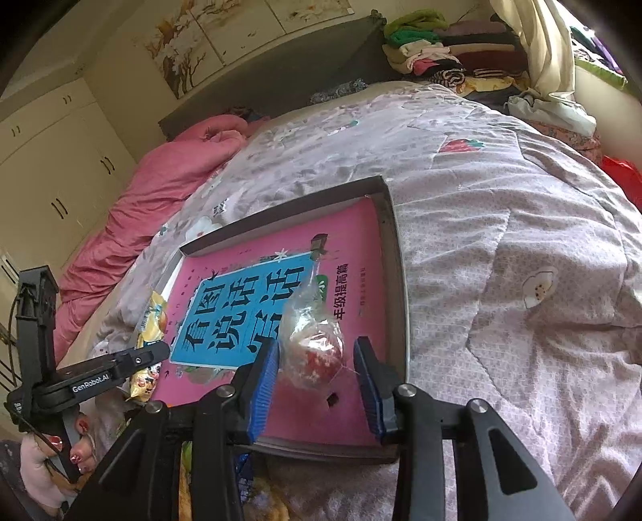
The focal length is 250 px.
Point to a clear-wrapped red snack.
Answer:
(317, 349)

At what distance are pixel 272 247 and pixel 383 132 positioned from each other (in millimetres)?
363

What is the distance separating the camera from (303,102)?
1.522m

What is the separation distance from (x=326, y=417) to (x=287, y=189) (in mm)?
350

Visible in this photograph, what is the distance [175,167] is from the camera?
25.52 inches

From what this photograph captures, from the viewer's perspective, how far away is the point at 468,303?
134 mm

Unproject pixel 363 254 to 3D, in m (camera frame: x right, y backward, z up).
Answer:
(0.036, -0.196, 0.021)

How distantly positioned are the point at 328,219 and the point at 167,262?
300 mm

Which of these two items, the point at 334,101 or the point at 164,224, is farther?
the point at 334,101

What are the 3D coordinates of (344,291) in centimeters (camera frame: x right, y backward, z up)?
(1.9, -18.3, -0.8)

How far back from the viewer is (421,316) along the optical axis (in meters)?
0.146

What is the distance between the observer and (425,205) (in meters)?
0.209

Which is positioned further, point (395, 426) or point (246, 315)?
point (246, 315)

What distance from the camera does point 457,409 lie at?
6.6cm

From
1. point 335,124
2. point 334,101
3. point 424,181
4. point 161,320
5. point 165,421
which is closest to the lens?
point 165,421

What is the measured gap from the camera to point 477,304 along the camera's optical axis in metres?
0.131

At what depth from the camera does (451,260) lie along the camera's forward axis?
0.153 meters

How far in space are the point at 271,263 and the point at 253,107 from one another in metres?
1.981
